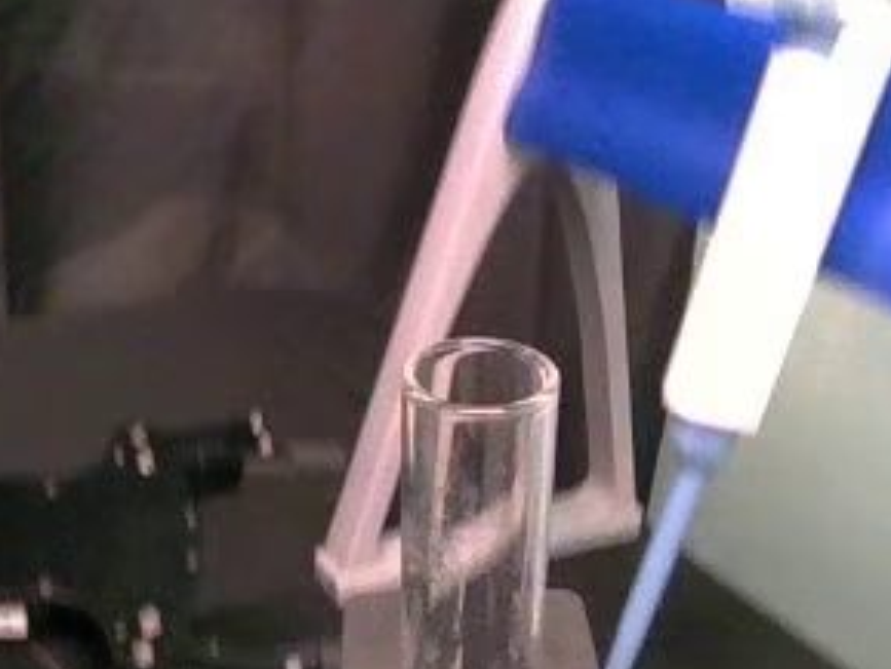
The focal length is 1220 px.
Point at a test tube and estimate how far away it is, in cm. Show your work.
Location: (491, 463)
Endpoints: (405, 607), (541, 611)
Size in the image = √((541 − 405)² + (611 − 607)²) = 136 px
True size ≈ 1.6 cm
Distance from the camera = focal length × true size ÷ size in the image = 1220 × 1.6 ÷ 136 = 14.4 cm
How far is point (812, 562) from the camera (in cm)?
88.9
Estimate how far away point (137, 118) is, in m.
0.780
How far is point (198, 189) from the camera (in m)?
0.821
